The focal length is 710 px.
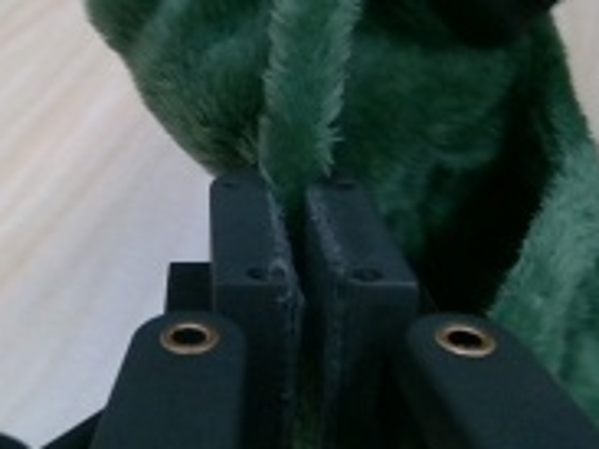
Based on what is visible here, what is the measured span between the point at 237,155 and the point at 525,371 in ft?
0.239

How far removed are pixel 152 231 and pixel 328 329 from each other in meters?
0.193

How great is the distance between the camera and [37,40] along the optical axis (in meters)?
0.322

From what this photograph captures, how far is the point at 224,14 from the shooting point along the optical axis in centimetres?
12.5

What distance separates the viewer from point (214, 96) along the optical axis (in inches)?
4.84

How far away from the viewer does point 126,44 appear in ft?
0.477

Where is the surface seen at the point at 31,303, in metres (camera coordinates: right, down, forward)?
(-0.095, 0.028, 0.244)

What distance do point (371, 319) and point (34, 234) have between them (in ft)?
0.694

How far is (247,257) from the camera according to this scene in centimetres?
8.2

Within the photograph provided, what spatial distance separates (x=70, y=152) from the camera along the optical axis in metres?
0.284

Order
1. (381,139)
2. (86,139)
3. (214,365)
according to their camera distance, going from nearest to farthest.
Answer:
1. (214,365)
2. (381,139)
3. (86,139)

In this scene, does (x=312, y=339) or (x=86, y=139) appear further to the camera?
(x=86, y=139)

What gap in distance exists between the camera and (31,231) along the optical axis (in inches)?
10.28

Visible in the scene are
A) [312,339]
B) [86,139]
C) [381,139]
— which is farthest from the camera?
[86,139]

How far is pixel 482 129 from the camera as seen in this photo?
17.2 cm

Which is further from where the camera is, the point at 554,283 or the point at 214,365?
the point at 554,283

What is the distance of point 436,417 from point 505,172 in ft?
0.398

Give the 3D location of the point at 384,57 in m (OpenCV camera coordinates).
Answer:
(0.019, -0.038, 0.162)

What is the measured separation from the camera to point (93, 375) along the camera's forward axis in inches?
9.10

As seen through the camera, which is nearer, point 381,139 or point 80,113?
point 381,139

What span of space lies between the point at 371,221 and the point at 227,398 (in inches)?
1.41

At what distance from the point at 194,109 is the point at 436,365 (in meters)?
0.074

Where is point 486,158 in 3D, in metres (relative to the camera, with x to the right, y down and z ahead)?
(0.044, -0.016, 0.175)
